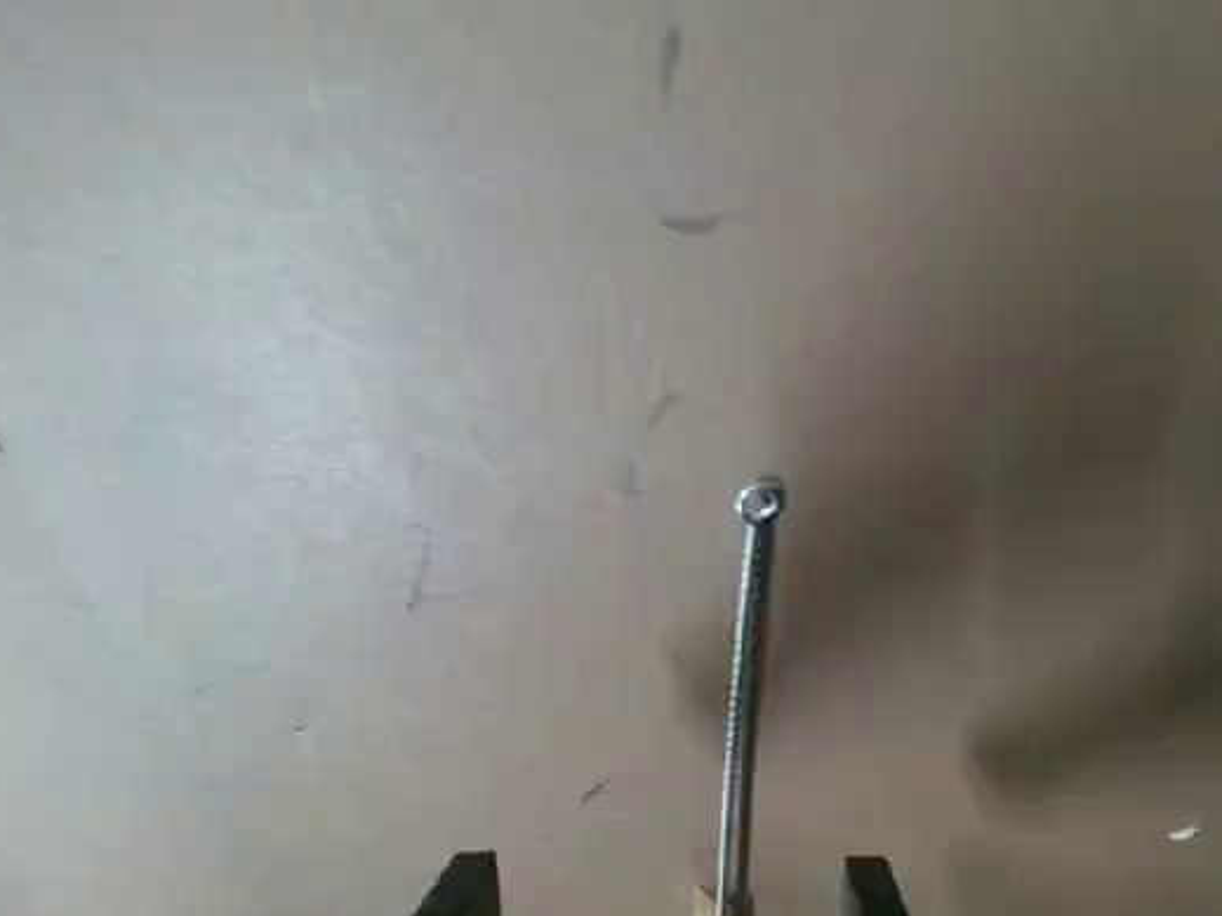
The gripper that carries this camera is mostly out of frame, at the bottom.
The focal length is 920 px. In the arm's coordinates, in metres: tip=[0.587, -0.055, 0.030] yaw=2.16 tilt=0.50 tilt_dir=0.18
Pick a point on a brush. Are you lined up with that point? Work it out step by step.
Brush: at (745, 709)
Spot straight below the gripper: (713, 771)
Gap right in the picture ≈ 0.007 m
Gap up in the picture ≈ 0.018 m
Picture right, in the arm's axes = (cos(yaw), sin(yaw)) = (cos(2.16), sin(2.16)) = (-0.556, 0.831)
Picture up, in the arm's axes = (-sin(yaw), cos(yaw)) = (-0.831, -0.556)
Move = gap right · picture right + gap up · picture up = 0.007 · (-0.556, 0.831) + 0.018 · (-0.831, -0.556) = (-0.019, -0.004) m
Target = tip + move = (0.587, -0.055) + (-0.019, -0.004) = (0.568, -0.059) m
Length of the move = √((-0.019)² + (-0.004)²) = 0.019 m
Lined up (within 0.02 m)? 0.019 < 0.02, so yes
